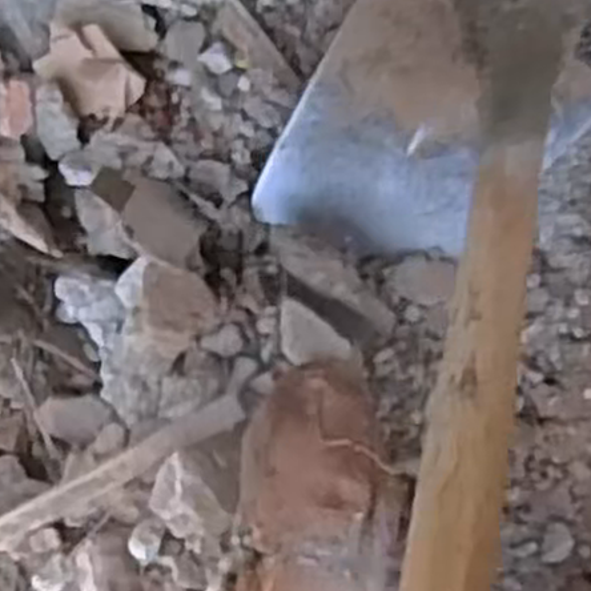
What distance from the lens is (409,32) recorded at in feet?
2.198

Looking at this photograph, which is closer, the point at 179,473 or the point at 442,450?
the point at 442,450

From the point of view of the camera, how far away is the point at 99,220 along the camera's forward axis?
0.746 metres

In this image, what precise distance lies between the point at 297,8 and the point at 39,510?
0.393 meters

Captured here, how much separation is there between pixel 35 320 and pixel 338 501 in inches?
10.11

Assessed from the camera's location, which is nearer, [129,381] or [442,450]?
[442,450]

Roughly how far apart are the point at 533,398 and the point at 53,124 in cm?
39.2

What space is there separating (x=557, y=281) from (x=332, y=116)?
7.97 inches

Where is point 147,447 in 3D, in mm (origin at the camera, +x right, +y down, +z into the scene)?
(-101, 104, 714)

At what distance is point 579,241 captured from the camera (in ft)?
2.546

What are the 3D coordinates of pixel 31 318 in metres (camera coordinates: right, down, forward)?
(-0.191, 0.017, 0.747)

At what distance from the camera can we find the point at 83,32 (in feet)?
2.325

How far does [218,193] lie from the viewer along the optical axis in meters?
0.745

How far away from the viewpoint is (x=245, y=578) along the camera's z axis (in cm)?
65.9

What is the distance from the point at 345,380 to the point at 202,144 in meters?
0.201

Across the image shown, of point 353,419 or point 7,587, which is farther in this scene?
point 7,587

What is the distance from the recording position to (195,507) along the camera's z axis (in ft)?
2.237

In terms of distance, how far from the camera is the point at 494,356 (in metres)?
0.436

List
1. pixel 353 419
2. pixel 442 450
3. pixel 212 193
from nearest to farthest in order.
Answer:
pixel 442 450
pixel 353 419
pixel 212 193

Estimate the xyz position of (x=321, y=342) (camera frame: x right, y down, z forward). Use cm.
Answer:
(1.7, 3.1, 69.7)

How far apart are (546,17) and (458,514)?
0.317 m

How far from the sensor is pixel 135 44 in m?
0.735

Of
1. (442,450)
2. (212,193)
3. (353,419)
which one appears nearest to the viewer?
(442,450)
